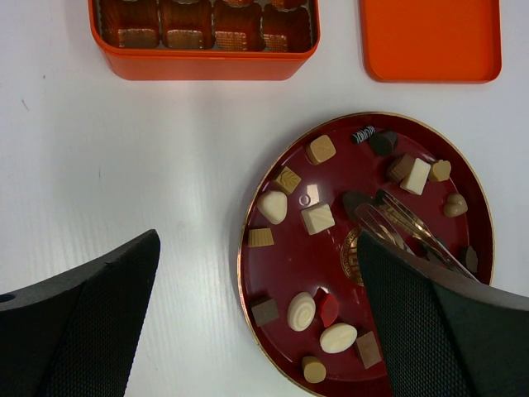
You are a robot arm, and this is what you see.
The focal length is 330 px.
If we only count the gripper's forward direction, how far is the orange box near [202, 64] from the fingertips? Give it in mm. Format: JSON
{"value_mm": 182}
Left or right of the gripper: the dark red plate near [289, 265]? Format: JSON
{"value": "right"}
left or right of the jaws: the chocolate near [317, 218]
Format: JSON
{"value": "right"}
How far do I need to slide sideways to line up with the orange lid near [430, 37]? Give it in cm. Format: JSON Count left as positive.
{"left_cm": -19.9}
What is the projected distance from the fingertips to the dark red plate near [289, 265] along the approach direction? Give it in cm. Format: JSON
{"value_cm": 7.9}
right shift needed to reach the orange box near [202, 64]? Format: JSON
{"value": false}
